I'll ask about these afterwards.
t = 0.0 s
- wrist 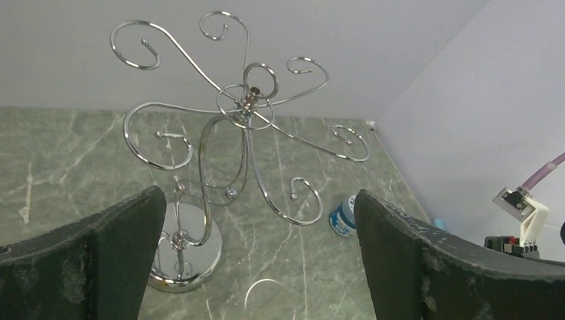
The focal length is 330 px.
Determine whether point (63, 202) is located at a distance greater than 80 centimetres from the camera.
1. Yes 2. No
2
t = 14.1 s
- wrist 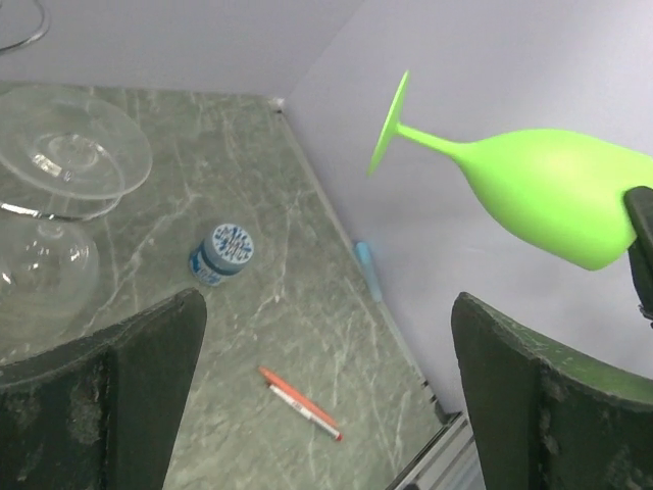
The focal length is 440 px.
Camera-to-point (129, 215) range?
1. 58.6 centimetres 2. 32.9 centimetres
1
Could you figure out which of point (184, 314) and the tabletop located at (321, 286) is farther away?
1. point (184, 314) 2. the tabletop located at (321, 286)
2
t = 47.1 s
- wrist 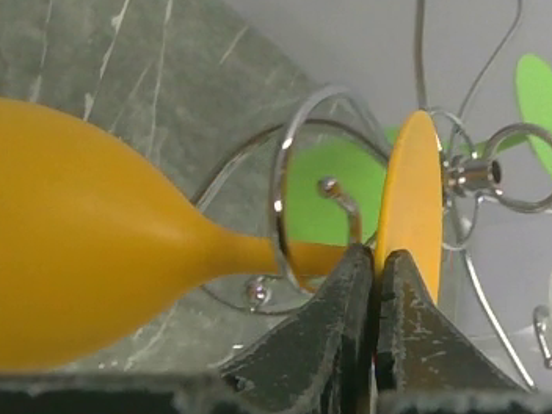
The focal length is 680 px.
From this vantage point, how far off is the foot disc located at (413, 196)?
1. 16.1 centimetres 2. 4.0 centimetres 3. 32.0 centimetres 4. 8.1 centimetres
1
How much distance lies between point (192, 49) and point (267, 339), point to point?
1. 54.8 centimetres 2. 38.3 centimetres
1
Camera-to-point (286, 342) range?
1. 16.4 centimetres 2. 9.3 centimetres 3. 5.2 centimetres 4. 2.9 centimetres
2
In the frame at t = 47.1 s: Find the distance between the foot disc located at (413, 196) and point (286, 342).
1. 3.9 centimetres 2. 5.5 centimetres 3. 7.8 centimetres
3
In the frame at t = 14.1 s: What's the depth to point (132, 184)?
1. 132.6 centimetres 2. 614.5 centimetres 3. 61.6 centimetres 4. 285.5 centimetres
3
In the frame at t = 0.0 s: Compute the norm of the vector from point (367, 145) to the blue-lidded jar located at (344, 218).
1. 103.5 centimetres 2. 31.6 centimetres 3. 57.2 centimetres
2
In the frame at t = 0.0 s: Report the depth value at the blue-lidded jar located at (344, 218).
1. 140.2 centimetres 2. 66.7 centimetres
2
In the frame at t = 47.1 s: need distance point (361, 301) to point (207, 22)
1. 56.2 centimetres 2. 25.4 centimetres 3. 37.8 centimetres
1
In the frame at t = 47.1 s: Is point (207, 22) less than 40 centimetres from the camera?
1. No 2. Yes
1
